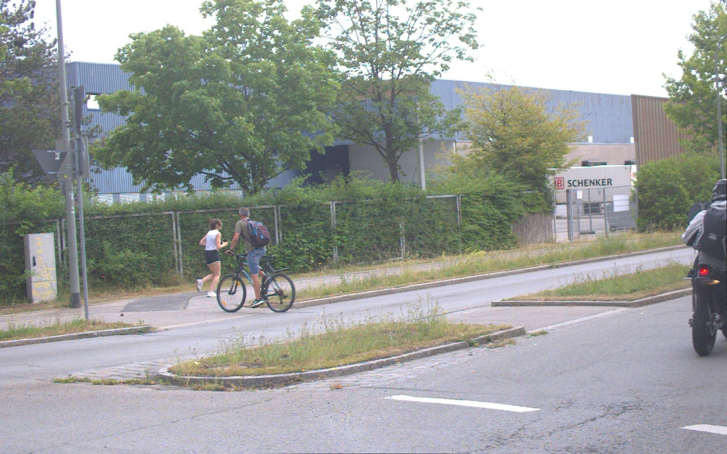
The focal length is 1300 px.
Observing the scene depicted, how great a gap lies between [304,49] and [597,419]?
2440 centimetres

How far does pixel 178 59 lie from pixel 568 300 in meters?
15.7

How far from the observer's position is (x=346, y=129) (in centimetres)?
3478

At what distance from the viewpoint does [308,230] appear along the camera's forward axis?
3255cm

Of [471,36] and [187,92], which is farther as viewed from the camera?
[471,36]

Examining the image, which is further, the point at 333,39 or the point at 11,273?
the point at 333,39

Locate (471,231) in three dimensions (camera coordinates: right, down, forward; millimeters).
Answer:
(3236, 265, 38002)

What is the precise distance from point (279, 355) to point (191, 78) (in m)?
19.3

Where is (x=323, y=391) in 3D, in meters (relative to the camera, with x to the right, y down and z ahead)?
(-0.36, 1.58, 12.20)

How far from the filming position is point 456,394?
1136cm

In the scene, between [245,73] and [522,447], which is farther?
[245,73]

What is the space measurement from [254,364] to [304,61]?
65.5 feet

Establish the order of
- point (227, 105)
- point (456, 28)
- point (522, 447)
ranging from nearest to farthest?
point (522, 447) < point (227, 105) < point (456, 28)

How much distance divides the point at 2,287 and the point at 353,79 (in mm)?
10923

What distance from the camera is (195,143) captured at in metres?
32.8

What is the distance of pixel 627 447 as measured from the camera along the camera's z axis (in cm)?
843

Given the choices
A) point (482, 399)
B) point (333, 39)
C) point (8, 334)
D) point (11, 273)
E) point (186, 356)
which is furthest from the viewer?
point (333, 39)

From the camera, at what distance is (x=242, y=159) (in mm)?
33471

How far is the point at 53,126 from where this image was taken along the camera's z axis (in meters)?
47.3

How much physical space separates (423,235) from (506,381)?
78.8ft

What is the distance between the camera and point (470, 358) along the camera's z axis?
14.1 m

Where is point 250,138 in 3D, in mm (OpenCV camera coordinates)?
(-2673, -2024, 31428)

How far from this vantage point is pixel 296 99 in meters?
32.8
